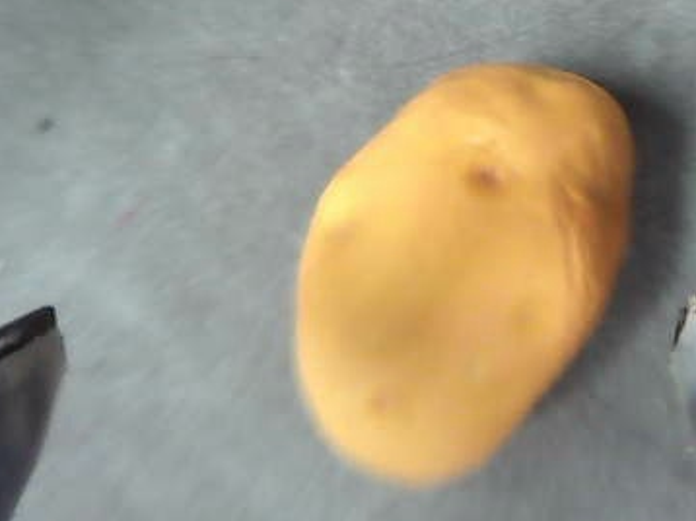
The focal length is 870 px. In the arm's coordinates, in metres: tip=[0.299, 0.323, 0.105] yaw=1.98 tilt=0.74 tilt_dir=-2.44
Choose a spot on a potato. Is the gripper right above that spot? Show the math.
Potato: at (467, 263)
Where the gripper would land: (418, 359)
Error right in the image ≈ 0.010 m
Error up in the image ≈ 0.018 m
Image right, in the arm's axes = (cos(yaw), sin(yaw)) = (cos(1.98), sin(1.98)) = (-0.398, 0.917)
Image up, in the arm's axes = (-sin(yaw), cos(yaw)) = (-0.917, -0.398)
Move = error right × image right + error up × image up = 0.010 × (-0.398, 0.917) + 0.018 × (-0.917, -0.398) = (-0.020, 0.002) m
Target = tip + move = (0.299, 0.323) + (-0.020, 0.002) = (0.279, 0.325) m
Length of the move = √((-0.020)² + 0.002²) = 0.02010 m
Lined up (within 0.02 m)? 0.02010 ≥ 0.02, so no
